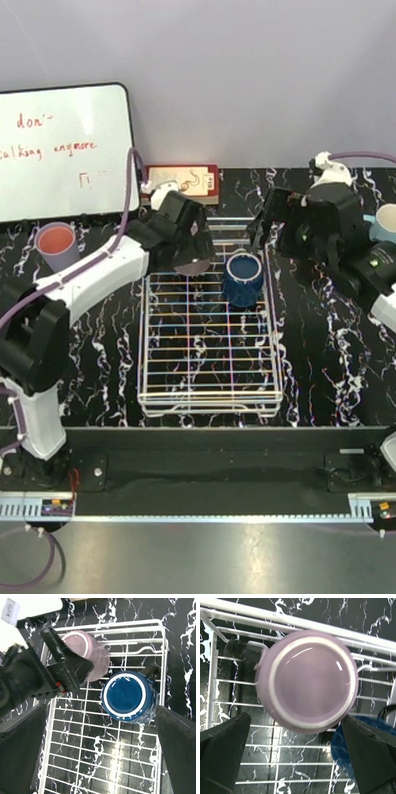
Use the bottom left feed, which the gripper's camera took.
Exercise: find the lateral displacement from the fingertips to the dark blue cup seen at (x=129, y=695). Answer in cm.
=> right: 4.6 cm
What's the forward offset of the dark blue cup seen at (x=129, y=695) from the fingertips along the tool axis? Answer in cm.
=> 10.2 cm
